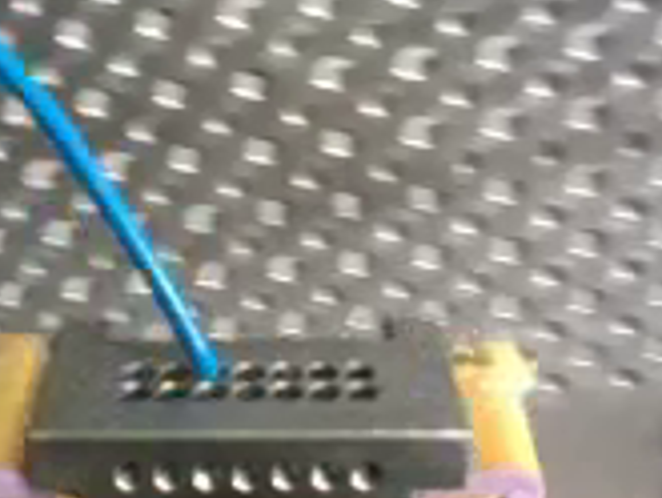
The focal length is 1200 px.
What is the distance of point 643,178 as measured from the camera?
12.32 inches

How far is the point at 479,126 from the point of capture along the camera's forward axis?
305mm

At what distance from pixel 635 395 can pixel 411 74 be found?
0.12 meters

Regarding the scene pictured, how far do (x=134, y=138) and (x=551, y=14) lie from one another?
108 millimetres

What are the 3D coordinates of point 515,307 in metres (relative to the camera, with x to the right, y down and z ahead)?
(0.051, 0.016, 0.342)

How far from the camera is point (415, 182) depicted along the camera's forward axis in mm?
316

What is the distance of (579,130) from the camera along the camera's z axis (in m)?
0.30

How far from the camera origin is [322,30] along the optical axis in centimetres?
28.8

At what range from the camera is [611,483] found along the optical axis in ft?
1.25

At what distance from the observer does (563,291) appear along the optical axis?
336 millimetres

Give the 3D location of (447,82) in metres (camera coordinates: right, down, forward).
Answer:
(0.028, -0.041, 0.297)

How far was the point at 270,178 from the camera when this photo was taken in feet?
1.04

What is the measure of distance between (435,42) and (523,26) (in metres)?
0.02

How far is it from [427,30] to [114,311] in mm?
124

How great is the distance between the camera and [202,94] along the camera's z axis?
29.9 cm

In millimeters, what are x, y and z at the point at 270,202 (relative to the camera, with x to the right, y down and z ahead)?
(-16, -12, 321)

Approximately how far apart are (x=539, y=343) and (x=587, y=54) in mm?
92
